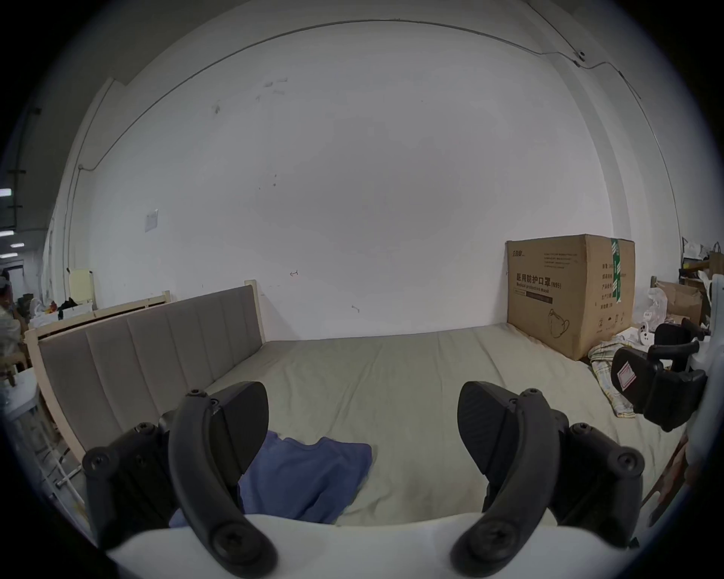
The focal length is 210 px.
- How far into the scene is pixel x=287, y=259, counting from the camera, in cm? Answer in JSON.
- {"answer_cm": 116}
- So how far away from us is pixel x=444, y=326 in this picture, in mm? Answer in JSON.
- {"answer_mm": 1156}
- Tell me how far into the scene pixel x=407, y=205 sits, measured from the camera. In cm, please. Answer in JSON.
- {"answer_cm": 108}
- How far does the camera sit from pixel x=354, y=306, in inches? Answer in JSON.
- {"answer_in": 46}
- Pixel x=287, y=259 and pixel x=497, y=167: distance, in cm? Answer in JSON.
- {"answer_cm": 139}
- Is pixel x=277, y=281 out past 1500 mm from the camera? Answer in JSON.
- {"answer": false}
